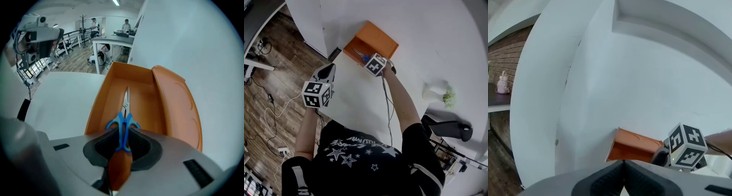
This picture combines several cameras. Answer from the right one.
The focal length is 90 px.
How far away from the viewer does the box at 632,147 sit? No need to be exact. Tell me briefly.
Answer:
Its depth is about 0.32 m.
Estimate the depth separation of the surface at 583,153 relative to the surface at 550,64. No need to be exact. Tell me briefly.
Answer:
The surface at 583,153 is farther by 0.19 m.
Which lies at a shorter distance from the camera: the surface at 665,163 or the surface at 581,100? Tell me briefly.
Answer:
The surface at 665,163 sits closer.
From where the camera stands, is the surface at 636,76 or the surface at 666,140 closer? Tell me briefly.
Answer:
The surface at 666,140 is closest.
Distance of the surface at 649,86 from the lens? No need to be exact. Tell me briefly.
Answer:
Close to 0.44 m.
What's the straight distance from the box at 632,147 over to the surface at 550,64? No need to be exact. Tell me briefly.
Answer:
About 0.44 m, straight-line.
